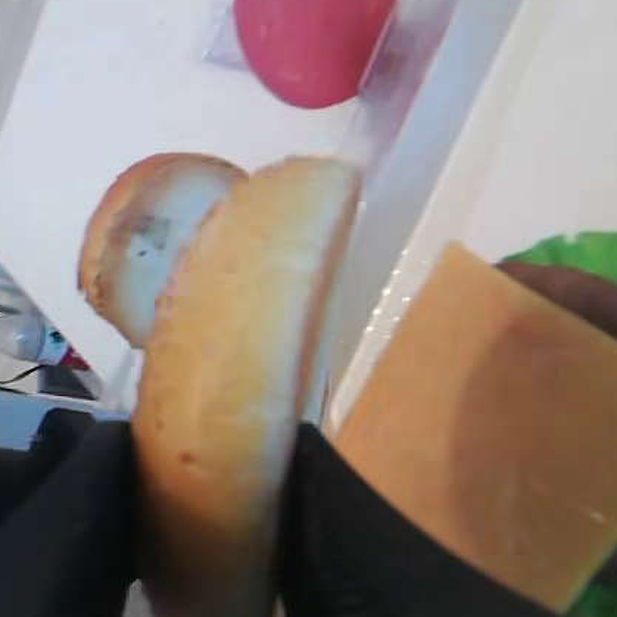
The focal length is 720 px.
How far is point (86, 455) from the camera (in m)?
0.10
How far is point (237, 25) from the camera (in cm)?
28.8
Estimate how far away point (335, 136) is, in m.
0.34
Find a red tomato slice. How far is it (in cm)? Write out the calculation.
Pixel: (308, 40)
Edge pixels: (245, 49), (376, 49)
Span in pixels = 376 − 245 = 131 px
Actual span ≈ 5.5 cm
Depth = focal length × actual span / span in pixels = 720 × 5.5 / 131 = 30.2 cm
